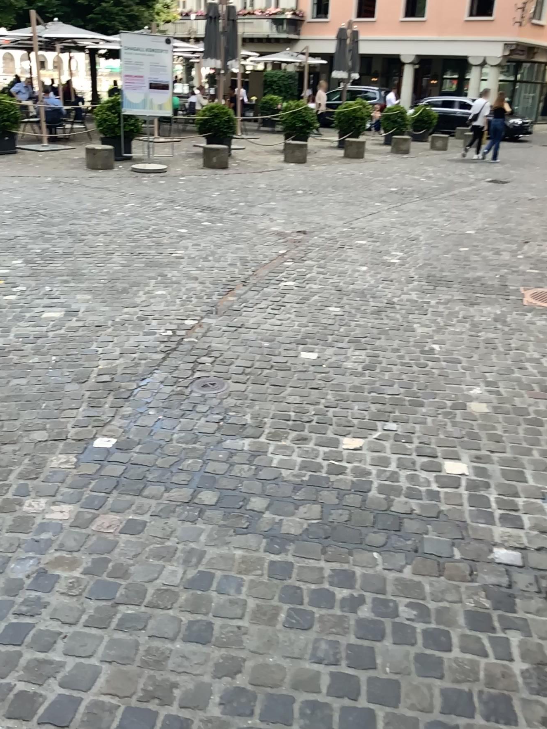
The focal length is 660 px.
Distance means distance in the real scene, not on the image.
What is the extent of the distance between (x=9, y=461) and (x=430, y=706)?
6.39 feet

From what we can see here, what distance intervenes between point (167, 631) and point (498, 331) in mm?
3415

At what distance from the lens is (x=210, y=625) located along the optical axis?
1963mm

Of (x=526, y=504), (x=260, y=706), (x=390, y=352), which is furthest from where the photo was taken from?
(x=390, y=352)

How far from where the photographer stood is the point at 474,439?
10.2ft

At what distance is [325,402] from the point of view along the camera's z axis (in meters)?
3.46

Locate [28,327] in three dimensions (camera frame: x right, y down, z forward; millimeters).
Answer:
(-1631, -242, 4373)

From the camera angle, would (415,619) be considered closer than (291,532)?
Yes

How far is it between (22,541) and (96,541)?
256 mm

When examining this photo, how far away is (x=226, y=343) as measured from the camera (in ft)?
13.9

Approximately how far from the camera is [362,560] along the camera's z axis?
2272 millimetres

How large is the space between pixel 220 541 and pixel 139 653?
22.1 inches

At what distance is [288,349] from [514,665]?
2.55 metres

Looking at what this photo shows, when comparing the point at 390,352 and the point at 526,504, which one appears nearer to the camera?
the point at 526,504

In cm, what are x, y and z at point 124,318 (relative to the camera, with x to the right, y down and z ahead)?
(-104, -32, 459)

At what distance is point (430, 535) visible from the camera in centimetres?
241

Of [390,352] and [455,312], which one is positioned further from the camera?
[455,312]

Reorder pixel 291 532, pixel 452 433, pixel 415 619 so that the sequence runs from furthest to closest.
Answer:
pixel 452 433 > pixel 291 532 > pixel 415 619

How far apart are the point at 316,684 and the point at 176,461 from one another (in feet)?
4.24

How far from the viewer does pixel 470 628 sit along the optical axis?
6.50 ft

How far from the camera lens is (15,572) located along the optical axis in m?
2.16

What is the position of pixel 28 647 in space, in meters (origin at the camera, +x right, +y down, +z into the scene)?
(-0.69, 0.79, 1.87)

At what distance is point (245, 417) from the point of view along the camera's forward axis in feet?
10.7
